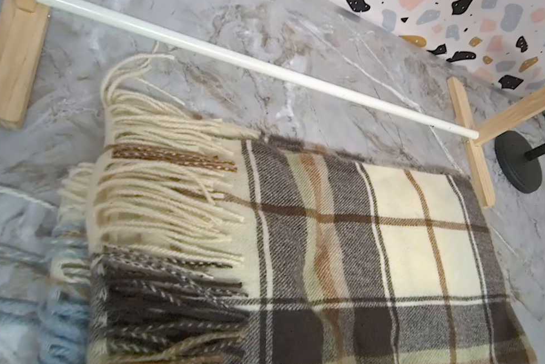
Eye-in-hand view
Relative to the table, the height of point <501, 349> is 3.3 cm.
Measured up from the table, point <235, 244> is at 4.1 cm.
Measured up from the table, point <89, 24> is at 0.0 cm.
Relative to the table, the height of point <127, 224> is 5.2 cm.
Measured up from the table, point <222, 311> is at 4.0 cm.
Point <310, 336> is 4.1 cm above the table.
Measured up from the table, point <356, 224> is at 3.2 cm.
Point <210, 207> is 4.8 cm above the table.
